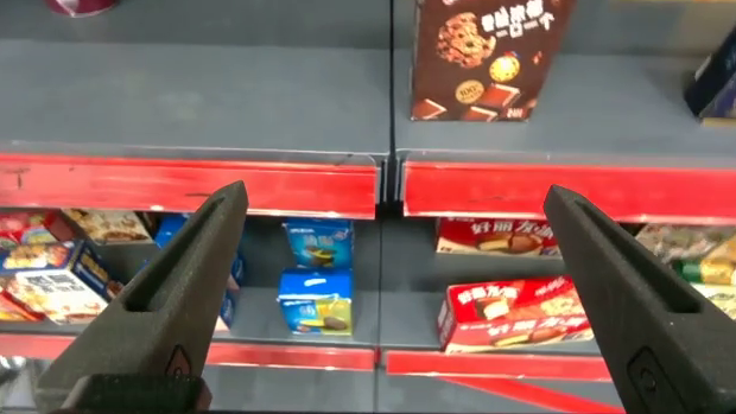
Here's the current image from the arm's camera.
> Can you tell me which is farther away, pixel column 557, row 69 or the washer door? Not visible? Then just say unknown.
unknown
> Locate the brown box with one point. Not visible? Then just say unknown.
column 486, row 53
> Where in the image do you see a red box, and how far from the camera (in cm)? Not visible? Then just say unknown.
column 516, row 314, 47.0 cm
